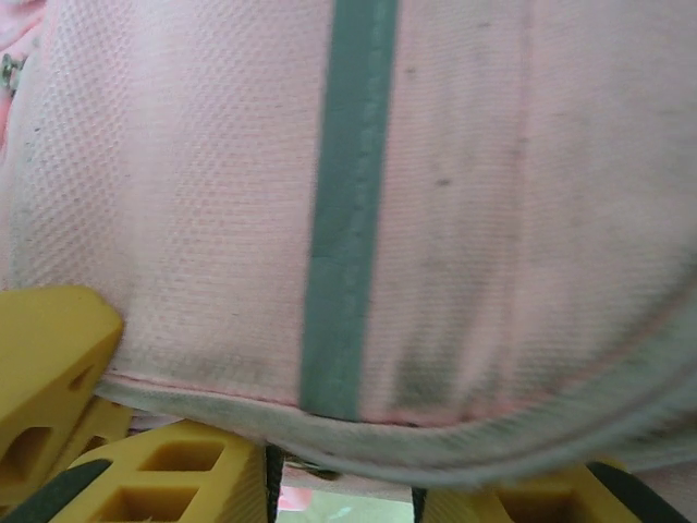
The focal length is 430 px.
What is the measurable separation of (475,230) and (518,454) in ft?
0.106

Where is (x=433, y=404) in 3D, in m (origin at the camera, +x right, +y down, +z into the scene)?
(0.012, 0.021, 0.063)

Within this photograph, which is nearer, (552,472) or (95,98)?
(552,472)

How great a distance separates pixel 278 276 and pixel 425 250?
2.6 cm

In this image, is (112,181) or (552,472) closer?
(552,472)

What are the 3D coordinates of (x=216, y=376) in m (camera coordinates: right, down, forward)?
(-0.023, 0.020, 0.073)

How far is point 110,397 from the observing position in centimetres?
7.6

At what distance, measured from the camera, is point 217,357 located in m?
0.074

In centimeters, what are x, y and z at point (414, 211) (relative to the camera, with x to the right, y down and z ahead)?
(1.0, -0.8, 6.9)

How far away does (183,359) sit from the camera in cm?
7.5

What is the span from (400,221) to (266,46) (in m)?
0.044

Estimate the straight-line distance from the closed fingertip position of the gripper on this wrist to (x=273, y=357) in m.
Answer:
0.032

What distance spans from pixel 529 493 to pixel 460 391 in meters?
0.016

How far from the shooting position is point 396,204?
70 mm

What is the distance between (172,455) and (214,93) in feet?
0.217

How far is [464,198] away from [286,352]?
0.126 feet

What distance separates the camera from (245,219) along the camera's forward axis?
3.07 inches

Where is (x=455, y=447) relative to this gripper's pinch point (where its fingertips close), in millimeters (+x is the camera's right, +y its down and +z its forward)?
(14, -10, -35)

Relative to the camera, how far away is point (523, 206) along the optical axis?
0.214 feet

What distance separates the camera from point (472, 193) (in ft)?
0.218

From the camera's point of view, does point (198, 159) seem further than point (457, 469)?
Yes

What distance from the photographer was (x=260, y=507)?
72 millimetres

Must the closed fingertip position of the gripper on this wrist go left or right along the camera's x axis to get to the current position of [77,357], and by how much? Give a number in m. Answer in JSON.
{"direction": "left", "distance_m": 0.046}

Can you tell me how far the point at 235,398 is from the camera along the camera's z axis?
0.230ft
